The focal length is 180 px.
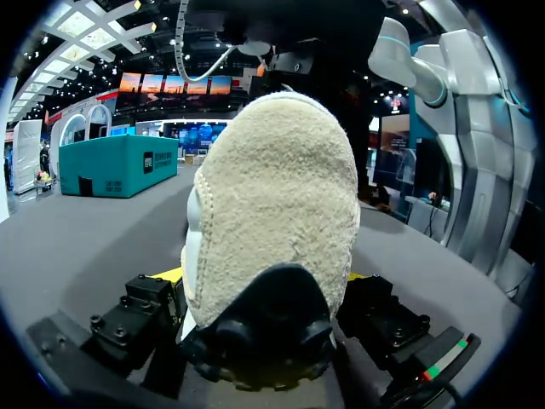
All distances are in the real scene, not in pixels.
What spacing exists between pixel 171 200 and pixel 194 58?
6.32 metres

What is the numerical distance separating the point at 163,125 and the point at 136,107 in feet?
4.62

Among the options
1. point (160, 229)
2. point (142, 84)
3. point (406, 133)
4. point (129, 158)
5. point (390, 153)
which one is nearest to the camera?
point (160, 229)

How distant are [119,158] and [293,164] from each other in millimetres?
402

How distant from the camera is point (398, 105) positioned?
288.6 cm

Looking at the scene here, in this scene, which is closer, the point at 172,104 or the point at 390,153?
the point at 390,153

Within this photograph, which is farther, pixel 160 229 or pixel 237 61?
pixel 237 61

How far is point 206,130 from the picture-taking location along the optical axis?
5.27 m

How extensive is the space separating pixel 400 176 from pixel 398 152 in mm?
1492

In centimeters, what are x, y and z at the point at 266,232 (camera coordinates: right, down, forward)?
(0.0, 0.9, 5.4)

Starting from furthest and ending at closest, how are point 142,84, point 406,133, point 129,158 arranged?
1. point 142,84
2. point 406,133
3. point 129,158

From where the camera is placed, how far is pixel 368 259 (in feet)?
0.60

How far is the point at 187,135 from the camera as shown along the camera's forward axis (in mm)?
5177

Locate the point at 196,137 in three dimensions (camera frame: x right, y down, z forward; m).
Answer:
(-2.299, -2.154, 5.261)

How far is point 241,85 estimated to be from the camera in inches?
198.14

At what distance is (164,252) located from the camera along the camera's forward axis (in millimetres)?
164

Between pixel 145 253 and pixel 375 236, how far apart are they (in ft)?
1.03

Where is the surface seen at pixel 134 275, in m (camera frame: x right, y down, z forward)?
(-0.117, 0.064, 0.119)

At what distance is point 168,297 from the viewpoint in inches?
2.53

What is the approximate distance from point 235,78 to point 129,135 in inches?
243.82

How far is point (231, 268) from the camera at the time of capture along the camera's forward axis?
0.173 feet

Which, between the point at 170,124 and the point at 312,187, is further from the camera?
the point at 170,124

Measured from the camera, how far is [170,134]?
16.526ft
